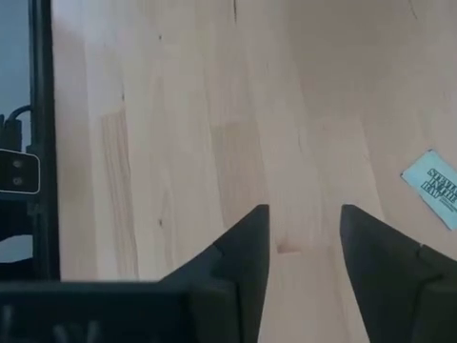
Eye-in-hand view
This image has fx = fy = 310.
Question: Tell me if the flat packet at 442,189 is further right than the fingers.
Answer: Yes.

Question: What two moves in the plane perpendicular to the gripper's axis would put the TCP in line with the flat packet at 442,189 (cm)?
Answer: Right 13.0 centimeters, down 4.6 centimeters.

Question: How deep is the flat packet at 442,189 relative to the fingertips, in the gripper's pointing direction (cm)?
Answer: 13.0 centimeters.

